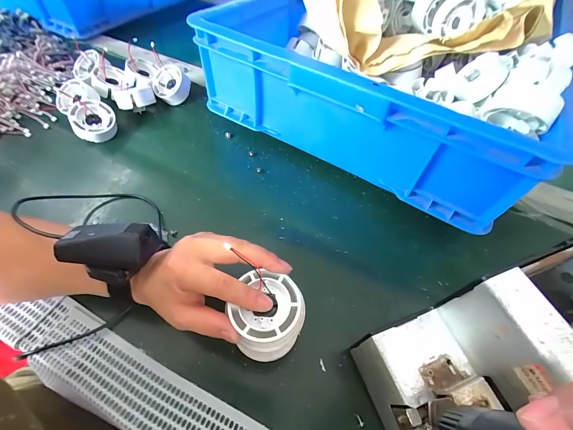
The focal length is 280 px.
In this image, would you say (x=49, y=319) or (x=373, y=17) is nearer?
(x=49, y=319)

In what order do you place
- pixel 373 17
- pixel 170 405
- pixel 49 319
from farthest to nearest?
pixel 373 17
pixel 49 319
pixel 170 405

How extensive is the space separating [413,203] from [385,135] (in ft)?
0.296

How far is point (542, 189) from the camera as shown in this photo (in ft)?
1.200

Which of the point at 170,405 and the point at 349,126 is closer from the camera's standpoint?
the point at 170,405

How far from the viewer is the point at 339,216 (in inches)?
14.04

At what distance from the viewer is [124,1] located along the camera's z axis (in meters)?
0.613

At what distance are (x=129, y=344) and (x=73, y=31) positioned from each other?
59.0cm

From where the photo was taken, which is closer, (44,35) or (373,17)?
(373,17)

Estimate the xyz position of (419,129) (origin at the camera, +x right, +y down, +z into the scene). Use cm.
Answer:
(12.5, -8.0, 26.2)

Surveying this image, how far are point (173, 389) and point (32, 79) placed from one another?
1.733 ft

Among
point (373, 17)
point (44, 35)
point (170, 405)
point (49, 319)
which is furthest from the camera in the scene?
point (44, 35)

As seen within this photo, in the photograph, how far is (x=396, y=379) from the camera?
0.191 m

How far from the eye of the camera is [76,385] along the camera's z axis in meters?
0.243

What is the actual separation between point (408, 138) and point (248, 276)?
20.3 centimetres

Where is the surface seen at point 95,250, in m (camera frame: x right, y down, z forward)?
(-0.146, 0.027, 0.214)

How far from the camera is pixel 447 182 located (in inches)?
11.62

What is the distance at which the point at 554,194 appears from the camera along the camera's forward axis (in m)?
0.369

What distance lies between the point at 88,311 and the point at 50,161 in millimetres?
247

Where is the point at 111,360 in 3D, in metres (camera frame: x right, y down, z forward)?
(-0.160, 0.132, 0.256)

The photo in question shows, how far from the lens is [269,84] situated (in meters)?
0.328

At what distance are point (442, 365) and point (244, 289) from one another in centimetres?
14.7

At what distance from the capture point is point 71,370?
0.816 ft
